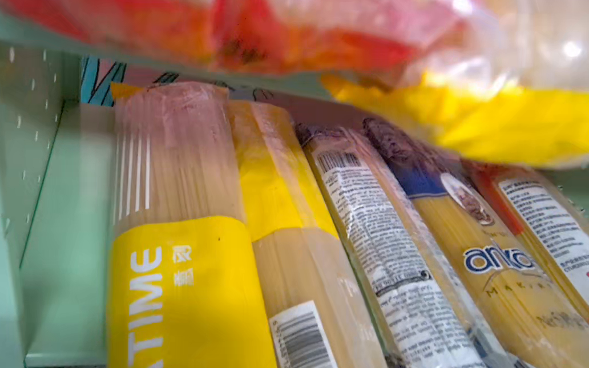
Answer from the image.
Question: Guess how far the point at x=17, y=318 is from the lens.
Answer: 134 mm

Question: In this picture, how far from the camera is the point at x=493, y=185?
Answer: 393 mm

Question: Estimate how far from the lens the point at x=378, y=288 is.
Answer: 241 mm

Question: Please tell me the depth of the point at x=174, y=173 as seen from the camera.
Answer: 220 mm

Question: Say the depth of the point at x=134, y=340.
Answer: 153 mm

Question: what depth is the point at x=348, y=215 at
Answer: 275 mm

Question: Camera distance of the point at x=237, y=334?
Answer: 161 mm

Question: how far between the point at x=493, y=185 and the point at x=348, y=215
Answer: 188 mm

